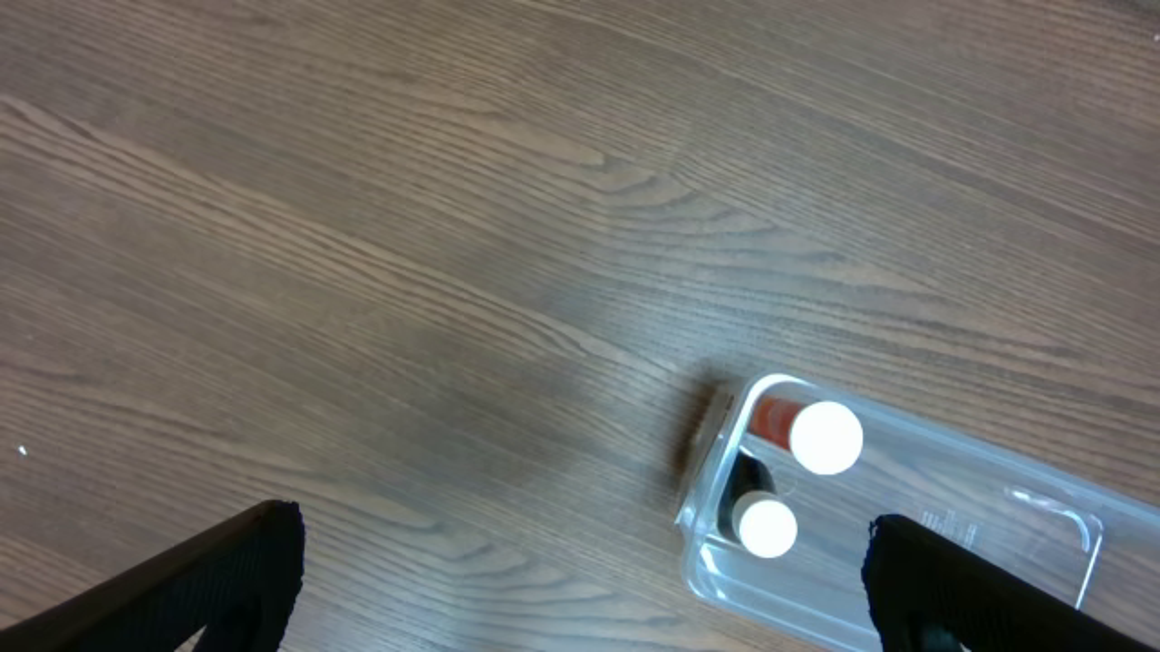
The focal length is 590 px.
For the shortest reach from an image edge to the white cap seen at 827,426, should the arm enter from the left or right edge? right
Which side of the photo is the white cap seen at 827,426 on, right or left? right
